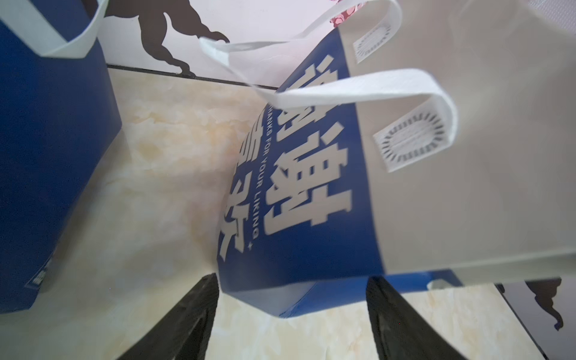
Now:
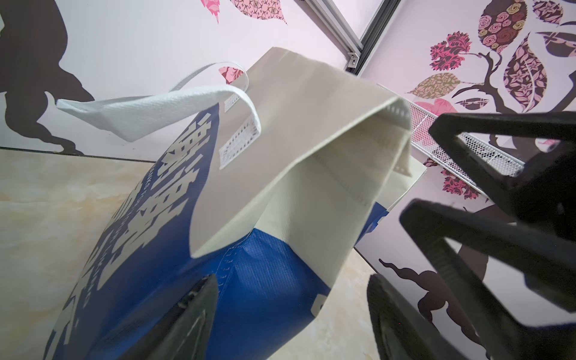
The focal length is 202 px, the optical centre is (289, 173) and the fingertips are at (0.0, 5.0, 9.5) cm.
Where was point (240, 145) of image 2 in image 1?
[413, 145]
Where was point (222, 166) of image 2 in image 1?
[390, 168]
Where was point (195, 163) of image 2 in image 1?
[336, 136]
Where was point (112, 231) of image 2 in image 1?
[251, 173]
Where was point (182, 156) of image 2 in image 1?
[305, 111]
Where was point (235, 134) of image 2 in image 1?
[397, 122]
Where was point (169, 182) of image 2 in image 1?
[304, 146]
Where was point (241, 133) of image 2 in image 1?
[410, 125]
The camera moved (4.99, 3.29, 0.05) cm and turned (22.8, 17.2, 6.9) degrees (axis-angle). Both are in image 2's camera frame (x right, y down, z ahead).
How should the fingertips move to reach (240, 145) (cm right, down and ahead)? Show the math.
Same point in image 1: (413, 145)
Lens distortion: small
Corrected for the turn = (413, 145) rotated by (-22.8, -17.2, -6.9) degrees = (342, 216)
Shift in x = 342 - 240 = 102 px
Pixels from centre = 342 - 289 = 53 px
Depth = (focal length · move right - pixels from centre · move ahead) / shift = (202 · 4.99 - 53 · 0.05) / 102 = (1007.98 - 2.65) / 102 = 1005.33 / 102 = 9.9 cm
Right of the camera = (x - centre x) · depth / focal length = (240 - 289) · 9.9 / 202 = -2.4 cm
Down from the camera = (y - centre y) · depth / focal length = (145 - 173) · 9.9 / 202 = -1.4 cm
From the fingertips = (right, down, depth) - fingertips = (-2.4, -1.4, 9.9) - (0.0, 5.0, 9.5) = (-2.4, -6.4, 0.4) cm
Between the fingers? no
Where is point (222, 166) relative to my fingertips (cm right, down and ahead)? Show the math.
Same point in image 1: (390, 168)
Lens distortion: small
Corrected for the turn = (390, 168) rotated by (-22.8, -17.2, -6.9) degrees = (329, 240)
Shift in x = 329 - 222 = 107 px
Pixels from centre = 329 - 289 = 40 px
Depth = (focal length · move right - pixels from centre · move ahead) / shift = (202 · 4.99 - 40 · 0.05) / 107 = (1007.98 - 2) / 107 = 1005.98 / 107 = 9.4 cm
Right of the camera = (x - centre x) · depth / focal length = (222 - 289) · 9.4 / 202 = -3.1 cm
Down from the camera = (y - centre y) · depth / focal length = (166 - 173) · 9.4 / 202 = -0.3 cm
From the fingertips = (right, down, depth) - fingertips = (-3.1, -0.3, 9.4) - (0.0, 5.0, 9.5) = (-3.1, -5.3, -0.1) cm
Between the fingers? no
